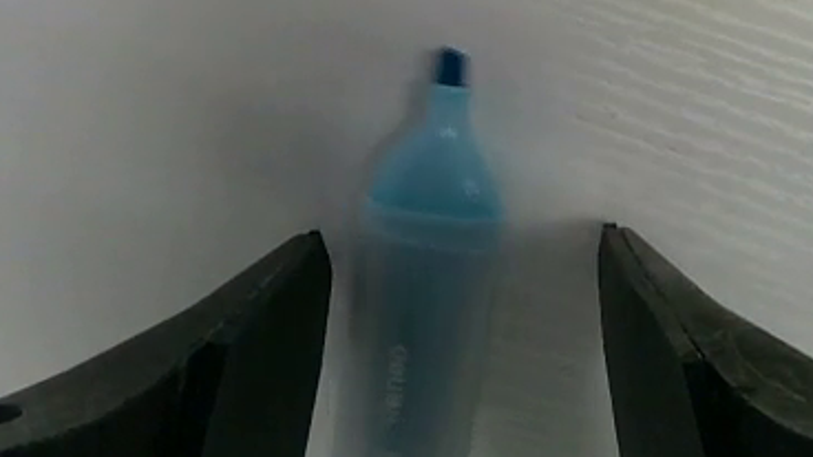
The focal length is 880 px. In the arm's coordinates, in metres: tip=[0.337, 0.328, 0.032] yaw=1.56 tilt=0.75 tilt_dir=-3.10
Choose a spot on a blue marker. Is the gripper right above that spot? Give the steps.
Blue marker: pixel (416, 376)
Going straight down, the gripper lands at: (461, 251)
Error right in the picture ~ -0.009 m
Error up in the picture ~ -0.022 m
Picture right, in the arm's axes = (cos(yaw), sin(yaw)) = (cos(1.56), sin(1.56)) = (0.011, 1.000)
Picture up, in the arm's axes = (-sin(yaw), cos(yaw)) = (-1.000, 0.011)
Move = error right * picture right + error up * picture up = -0.009 * (0.011, 1.000) + (-0.022) * (-1.000, 0.011) = (0.022, -0.009) m
Goal = tip + move = (0.337, 0.328) + (0.022, -0.009) = (0.359, 0.319) m
Distance to move = sqrt(0.022**2 + (-0.009)**2) = 0.024 m
Lined up (within 0.02 m)? 0.024 >= 0.02, so no
